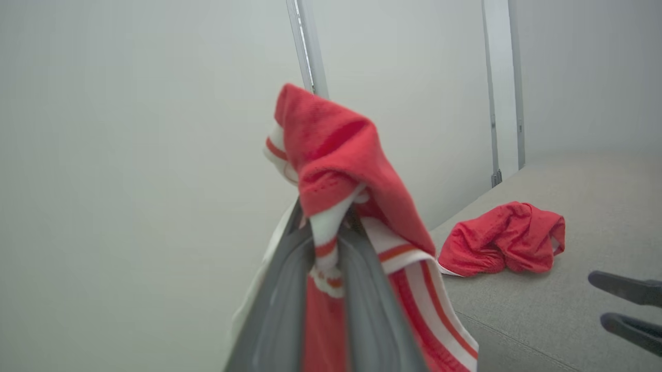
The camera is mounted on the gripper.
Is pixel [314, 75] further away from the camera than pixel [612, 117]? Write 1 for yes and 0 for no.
0
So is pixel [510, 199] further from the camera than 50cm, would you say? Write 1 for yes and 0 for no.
1
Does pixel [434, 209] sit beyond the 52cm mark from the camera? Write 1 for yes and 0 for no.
1
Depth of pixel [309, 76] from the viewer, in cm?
69.3cm
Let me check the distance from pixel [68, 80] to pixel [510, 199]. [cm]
106.8cm
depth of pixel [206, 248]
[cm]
58.6cm
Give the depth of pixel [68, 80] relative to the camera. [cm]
42.2cm
